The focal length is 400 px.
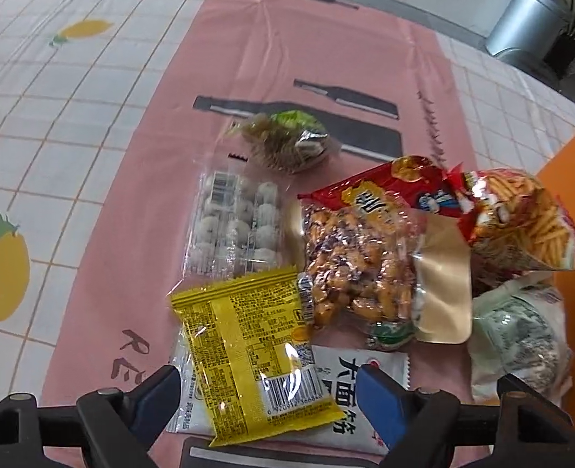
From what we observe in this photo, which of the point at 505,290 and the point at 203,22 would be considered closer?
the point at 505,290

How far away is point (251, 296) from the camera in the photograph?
21.4 cm

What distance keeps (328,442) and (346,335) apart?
65 mm

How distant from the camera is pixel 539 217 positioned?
208 millimetres

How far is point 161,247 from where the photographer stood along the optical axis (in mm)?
241

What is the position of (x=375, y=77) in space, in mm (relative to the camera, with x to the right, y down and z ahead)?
(90, -161, 386)

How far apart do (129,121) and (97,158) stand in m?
0.04

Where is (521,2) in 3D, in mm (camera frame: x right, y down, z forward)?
(957, -970, 1242)

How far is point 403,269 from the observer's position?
227 millimetres

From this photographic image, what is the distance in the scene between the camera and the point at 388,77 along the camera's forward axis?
1.290 ft

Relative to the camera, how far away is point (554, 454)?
0.189 ft

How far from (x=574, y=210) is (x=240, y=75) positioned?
32.5cm

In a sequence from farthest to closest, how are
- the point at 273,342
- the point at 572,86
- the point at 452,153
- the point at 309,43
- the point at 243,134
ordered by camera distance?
the point at 572,86 → the point at 309,43 → the point at 452,153 → the point at 243,134 → the point at 273,342

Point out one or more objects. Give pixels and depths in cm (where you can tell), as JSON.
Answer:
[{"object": "white packet", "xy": [348, 397]}, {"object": "yellow packet", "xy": [251, 354], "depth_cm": 19.5}, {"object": "small green packet", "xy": [288, 143], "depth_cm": 25.7}, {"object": "pink runner", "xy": [321, 51], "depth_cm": 39.0}]

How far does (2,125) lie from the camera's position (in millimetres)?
264

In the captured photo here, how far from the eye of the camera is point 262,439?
0.635 ft

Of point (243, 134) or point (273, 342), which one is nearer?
point (273, 342)

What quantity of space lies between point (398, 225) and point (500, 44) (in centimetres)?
168.9
